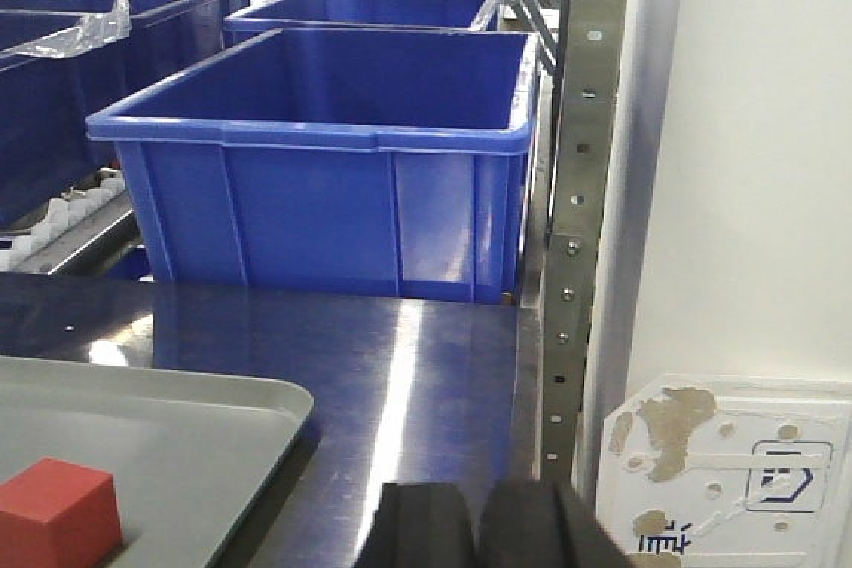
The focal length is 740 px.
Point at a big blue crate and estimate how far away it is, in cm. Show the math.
Pixel: (312, 159)
Opposite edges: (118, 146), (523, 169)
Size in the image = sqrt((523 - 118)^2 + (169 - 146)^2) = 406 px
True size ≈ 33.1 cm
Distance = focal length * true size / size in the image = 740 * 33.1 / 406 = 60.3 cm
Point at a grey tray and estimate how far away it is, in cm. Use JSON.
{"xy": [189, 445], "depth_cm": 42.1}
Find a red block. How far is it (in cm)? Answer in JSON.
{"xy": [61, 528], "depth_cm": 30.3}
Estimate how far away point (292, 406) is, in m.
0.457
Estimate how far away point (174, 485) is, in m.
0.388
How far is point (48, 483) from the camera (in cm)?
31.8
